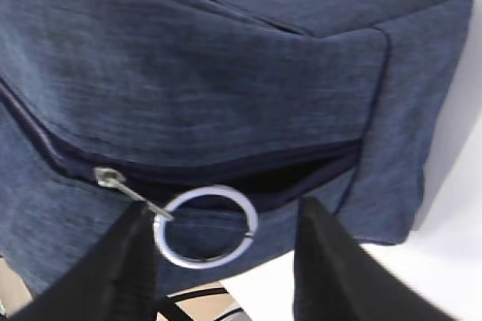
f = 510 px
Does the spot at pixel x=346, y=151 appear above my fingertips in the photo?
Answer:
Yes.
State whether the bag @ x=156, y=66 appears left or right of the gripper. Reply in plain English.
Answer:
Relative to the end effector, the bag @ x=156, y=66 falls on the left.
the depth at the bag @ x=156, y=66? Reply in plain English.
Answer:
The bag @ x=156, y=66 lies at roughly 13.5 cm from the camera.
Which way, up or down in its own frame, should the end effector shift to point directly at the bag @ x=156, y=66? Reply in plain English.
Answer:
In the tool frame, the vertical direction toward the bag @ x=156, y=66 is up.
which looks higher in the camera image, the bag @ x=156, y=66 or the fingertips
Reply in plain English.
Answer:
In the camera image, the bag @ x=156, y=66 appears higher than the fingertips.
